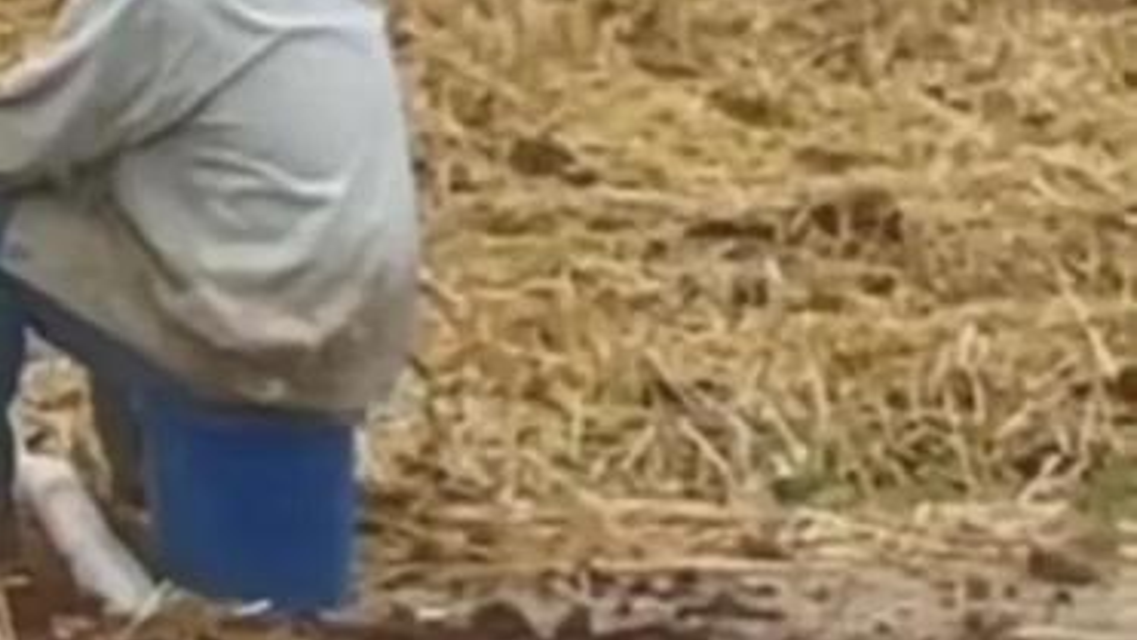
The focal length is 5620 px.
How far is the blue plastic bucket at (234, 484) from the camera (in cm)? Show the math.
Edge pixels: (141, 387), (342, 611)
Real size ≈ 36.8 cm
Apparent size = sqrt((342 - 141)^2 + (611 - 387)^2) = 301 px
Depth = focal length * real size / apparent size = 5620 * 36.8 / 301 = 687.1 cm
